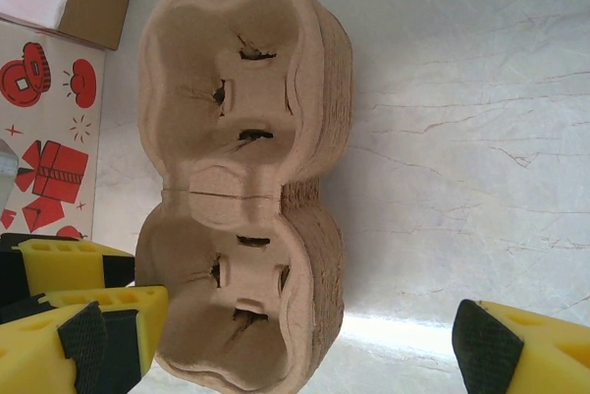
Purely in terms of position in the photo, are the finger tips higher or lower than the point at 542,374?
higher

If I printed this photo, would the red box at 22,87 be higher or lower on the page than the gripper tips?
higher

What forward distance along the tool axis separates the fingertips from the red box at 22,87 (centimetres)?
22.3 cm

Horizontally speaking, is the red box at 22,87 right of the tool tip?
no

